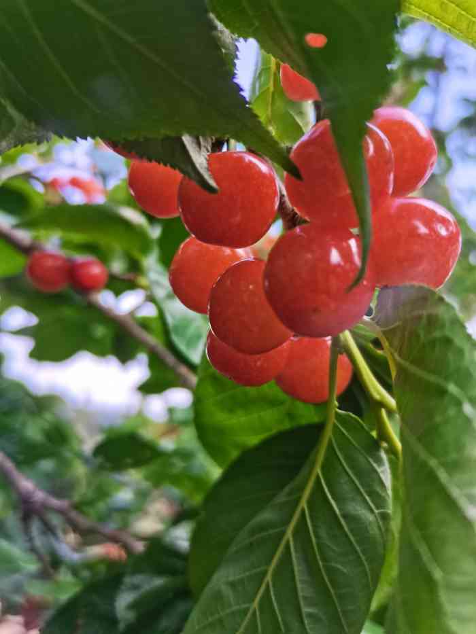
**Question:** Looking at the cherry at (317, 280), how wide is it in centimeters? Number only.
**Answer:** 1.9

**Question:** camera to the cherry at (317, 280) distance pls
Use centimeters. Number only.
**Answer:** 17.1

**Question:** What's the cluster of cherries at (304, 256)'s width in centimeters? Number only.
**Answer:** 4.9

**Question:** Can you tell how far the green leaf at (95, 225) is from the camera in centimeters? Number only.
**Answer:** 41.3

